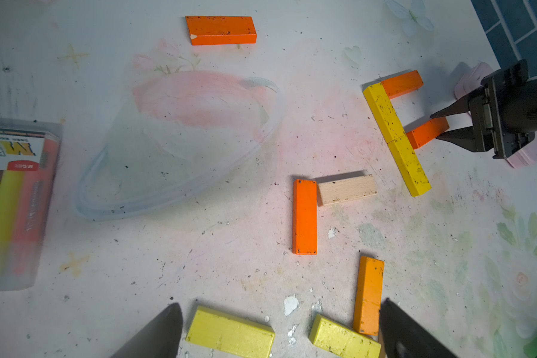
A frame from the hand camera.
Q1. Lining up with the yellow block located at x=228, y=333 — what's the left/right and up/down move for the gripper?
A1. Left by 0.056 metres, then down by 0.133 metres.

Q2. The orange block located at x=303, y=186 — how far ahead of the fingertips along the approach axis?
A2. Approximately 0.170 metres.

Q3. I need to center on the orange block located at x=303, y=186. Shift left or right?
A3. Right.

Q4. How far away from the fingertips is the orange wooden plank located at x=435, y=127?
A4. Approximately 0.381 metres.

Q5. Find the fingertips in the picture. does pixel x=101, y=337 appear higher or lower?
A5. Lower.

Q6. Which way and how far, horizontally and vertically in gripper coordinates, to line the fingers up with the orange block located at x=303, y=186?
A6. Right by 0.029 metres, then down by 0.027 metres.

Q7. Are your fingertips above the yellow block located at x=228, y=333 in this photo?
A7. Yes.

